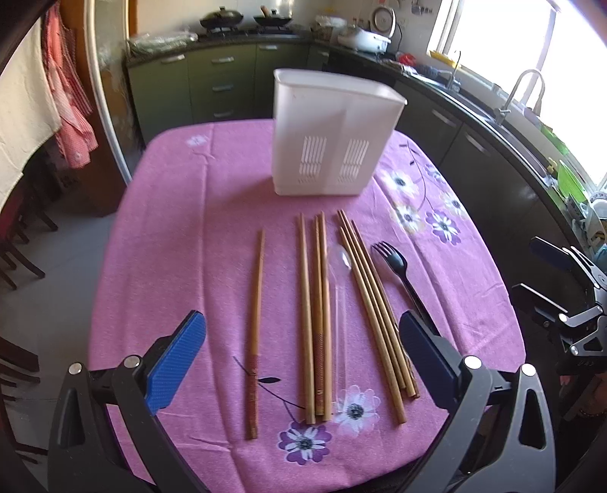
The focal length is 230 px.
please estimate depth for the spot at x=408, y=433

I'd say 6.4 inches.

Estimate how far the spot at x=408, y=433 lies from the spot at x=216, y=372 in the physical scene.

About 8.0 inches apart.

Which is farther from the spot the photo was taken from, the spot at x=223, y=126 or the spot at x=388, y=345?

That's the spot at x=223, y=126.

Measure the straight-line distance from the spot at x=223, y=126 to the spot at x=297, y=427.

Around 19.7 inches.

